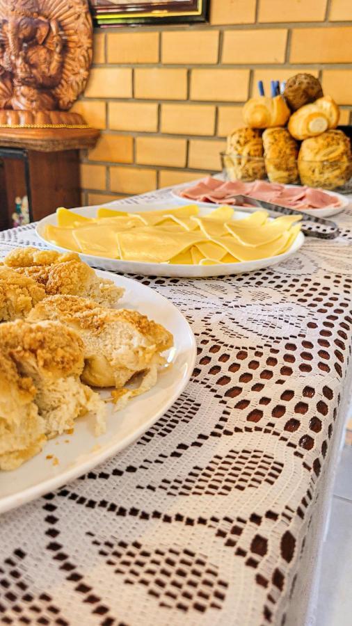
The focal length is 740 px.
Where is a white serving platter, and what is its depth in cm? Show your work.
Location: (165, 267)
Edge pixels: (37, 234), (294, 252)
Size in pixels = sqrt((294 - 37)^2 + (252 - 234)^2) = 258 px
Real size: about 28.0 cm
Depth = focal length * real size / size in pixels = 740 * 28.0 / 258 = 80.3 cm
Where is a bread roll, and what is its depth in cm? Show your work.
Location: (280, 156)
Edge pixels: (275, 128), (286, 183)
Size in pixels = sqrt((286 - 275)^2 + (183 - 128)^2) = 56 px
Real size: about 9.9 cm
Depth = focal length * real size / size in pixels = 740 * 9.9 / 56 = 130.8 cm
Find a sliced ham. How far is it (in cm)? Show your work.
Location: (259, 193)
Edge pixels: (182, 190), (338, 199)
Size in pixels = sqrt((338 - 182)^2 + (199 - 190)^2) = 156 px
Real size: about 24.6 cm
Depth = focal length * real size / size in pixels = 740 * 24.6 / 156 = 116.7 cm
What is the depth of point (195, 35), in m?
1.712
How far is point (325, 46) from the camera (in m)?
1.563
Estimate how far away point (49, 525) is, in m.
0.523
